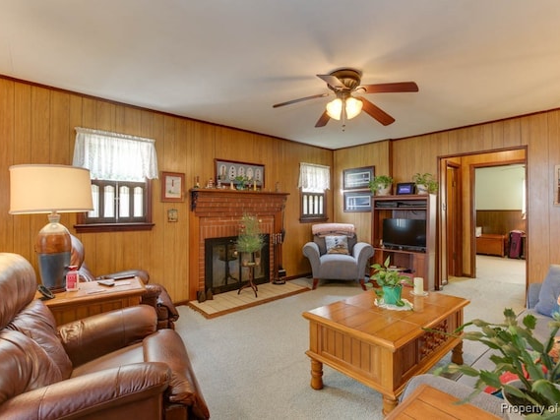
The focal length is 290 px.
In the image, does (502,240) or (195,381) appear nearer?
(195,381)

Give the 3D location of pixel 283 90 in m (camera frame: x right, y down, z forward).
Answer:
(0.05, -1.26, 3.08)

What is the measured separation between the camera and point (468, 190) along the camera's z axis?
17.2 feet

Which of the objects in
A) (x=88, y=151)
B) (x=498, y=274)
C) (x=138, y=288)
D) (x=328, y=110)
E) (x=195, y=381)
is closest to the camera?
(x=195, y=381)

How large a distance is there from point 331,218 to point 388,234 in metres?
1.34

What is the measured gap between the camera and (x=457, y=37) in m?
2.10

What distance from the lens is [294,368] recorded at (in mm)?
2359

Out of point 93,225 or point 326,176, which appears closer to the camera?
point 93,225

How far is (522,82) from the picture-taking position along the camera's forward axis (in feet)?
9.17

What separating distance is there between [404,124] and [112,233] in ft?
13.6

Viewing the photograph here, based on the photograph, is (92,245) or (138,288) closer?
(138,288)

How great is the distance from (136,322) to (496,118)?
477cm

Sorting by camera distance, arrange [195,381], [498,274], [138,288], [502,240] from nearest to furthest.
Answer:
[195,381] < [138,288] < [498,274] < [502,240]

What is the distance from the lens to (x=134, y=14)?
193 centimetres

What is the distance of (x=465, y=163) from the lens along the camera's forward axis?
5.28m

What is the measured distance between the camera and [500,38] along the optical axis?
209 centimetres

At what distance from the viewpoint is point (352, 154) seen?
567 centimetres

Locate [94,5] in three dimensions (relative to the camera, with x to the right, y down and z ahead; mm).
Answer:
(-1141, -1267, 1857)

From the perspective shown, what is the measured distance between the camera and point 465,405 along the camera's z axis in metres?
0.98

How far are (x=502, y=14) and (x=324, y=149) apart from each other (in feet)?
13.3

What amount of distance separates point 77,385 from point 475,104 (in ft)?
14.1

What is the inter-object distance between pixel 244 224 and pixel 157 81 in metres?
2.25

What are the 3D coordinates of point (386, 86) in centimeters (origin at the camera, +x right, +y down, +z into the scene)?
(84, -98, 227)
